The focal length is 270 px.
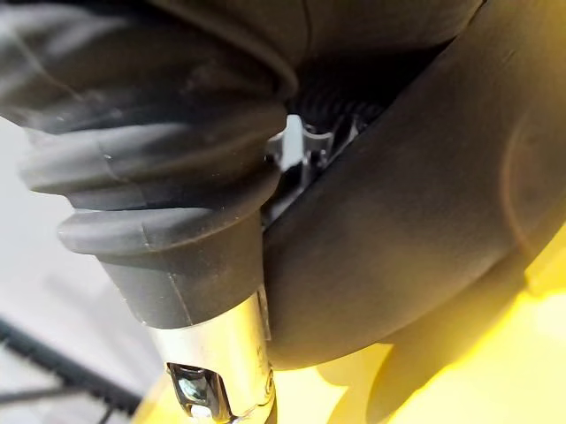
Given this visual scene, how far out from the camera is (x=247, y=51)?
0.234 feet

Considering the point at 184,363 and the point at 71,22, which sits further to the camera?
the point at 184,363

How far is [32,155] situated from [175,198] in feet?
0.105

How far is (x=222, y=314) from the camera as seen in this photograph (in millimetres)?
79

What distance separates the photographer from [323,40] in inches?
2.44

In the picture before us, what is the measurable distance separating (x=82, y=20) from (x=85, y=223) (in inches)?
1.73

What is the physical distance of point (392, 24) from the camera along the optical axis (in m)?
0.063

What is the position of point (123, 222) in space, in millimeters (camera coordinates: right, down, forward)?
(-35, 0, 62)

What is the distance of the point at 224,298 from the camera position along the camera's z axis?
0.077 meters

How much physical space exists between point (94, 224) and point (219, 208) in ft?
0.098

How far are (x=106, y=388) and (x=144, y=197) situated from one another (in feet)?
2.483

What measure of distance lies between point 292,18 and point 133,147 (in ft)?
0.182

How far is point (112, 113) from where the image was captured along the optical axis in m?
0.055

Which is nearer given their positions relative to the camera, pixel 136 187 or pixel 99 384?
pixel 136 187

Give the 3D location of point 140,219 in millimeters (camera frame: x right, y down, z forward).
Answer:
(-31, -1, 62)

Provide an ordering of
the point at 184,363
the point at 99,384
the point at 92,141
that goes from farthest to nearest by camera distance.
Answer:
the point at 99,384, the point at 184,363, the point at 92,141

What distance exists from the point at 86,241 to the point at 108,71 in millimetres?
40

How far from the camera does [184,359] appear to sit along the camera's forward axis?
0.270 feet

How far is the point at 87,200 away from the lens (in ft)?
0.207

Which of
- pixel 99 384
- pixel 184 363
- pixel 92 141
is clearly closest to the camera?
pixel 92 141

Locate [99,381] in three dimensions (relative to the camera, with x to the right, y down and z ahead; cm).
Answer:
(-40.2, 36.2, 60.4)

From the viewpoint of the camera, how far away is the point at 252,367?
9.5 cm

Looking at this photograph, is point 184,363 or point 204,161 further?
point 184,363
